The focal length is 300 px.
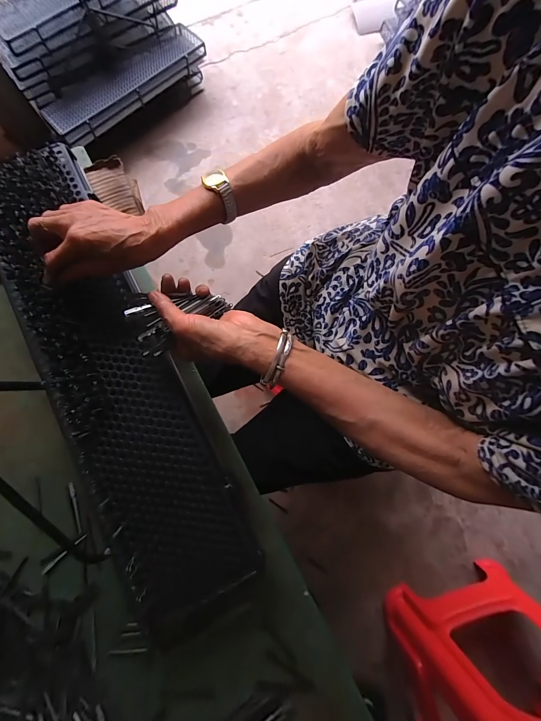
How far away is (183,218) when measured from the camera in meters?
0.323

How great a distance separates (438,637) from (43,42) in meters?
2.048

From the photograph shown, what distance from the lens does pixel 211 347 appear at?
28.5cm

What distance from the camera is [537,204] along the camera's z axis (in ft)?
0.533

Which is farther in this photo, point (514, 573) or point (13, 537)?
point (514, 573)

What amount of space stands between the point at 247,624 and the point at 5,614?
0.294m

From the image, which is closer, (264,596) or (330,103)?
(264,596)

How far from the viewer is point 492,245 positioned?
7.73 inches

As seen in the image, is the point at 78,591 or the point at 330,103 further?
the point at 330,103

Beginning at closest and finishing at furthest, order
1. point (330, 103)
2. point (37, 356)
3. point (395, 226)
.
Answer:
point (395, 226)
point (37, 356)
point (330, 103)

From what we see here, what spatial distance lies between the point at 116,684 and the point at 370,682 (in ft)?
2.957

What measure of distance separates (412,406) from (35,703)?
0.545 meters

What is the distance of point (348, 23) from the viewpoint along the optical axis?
1214 mm

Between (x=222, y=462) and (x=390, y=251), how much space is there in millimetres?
321

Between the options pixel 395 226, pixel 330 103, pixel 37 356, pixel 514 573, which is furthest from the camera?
pixel 330 103

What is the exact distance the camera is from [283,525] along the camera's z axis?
0.959m

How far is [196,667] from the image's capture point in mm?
400

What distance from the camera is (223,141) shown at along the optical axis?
1.105 metres

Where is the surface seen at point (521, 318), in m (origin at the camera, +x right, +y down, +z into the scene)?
(0.150, -0.028, 0.194)

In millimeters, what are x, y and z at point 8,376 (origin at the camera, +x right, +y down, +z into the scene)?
(-380, 20, 408)

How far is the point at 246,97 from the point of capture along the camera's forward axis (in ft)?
3.679

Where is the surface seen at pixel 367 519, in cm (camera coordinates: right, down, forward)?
(29.4, 48.7, 104.8)

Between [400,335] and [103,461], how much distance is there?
35.7 centimetres
